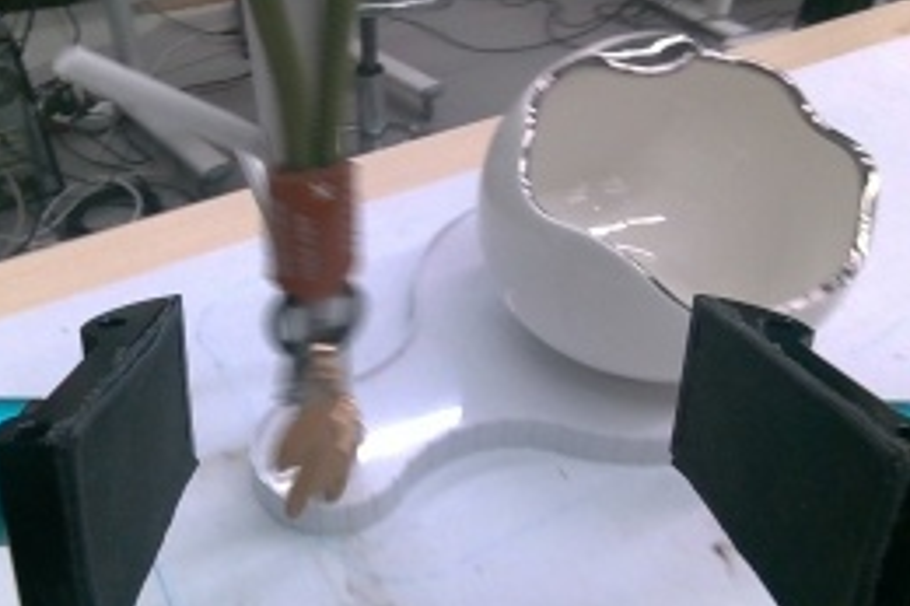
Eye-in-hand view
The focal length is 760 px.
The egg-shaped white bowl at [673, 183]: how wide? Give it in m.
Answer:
I'd put it at 0.123 m.
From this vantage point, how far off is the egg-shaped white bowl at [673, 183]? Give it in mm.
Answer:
About 320 mm.
